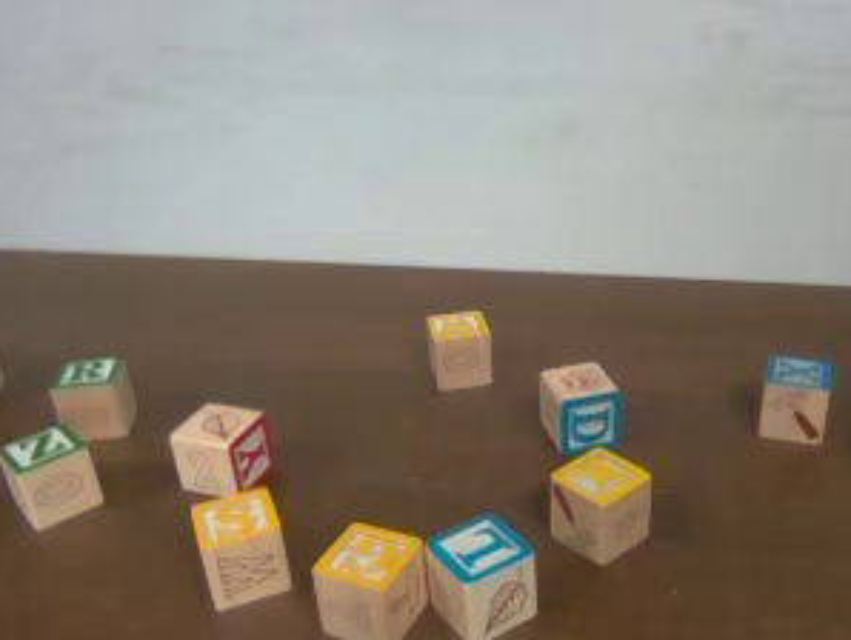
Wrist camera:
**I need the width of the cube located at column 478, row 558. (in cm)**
4.2

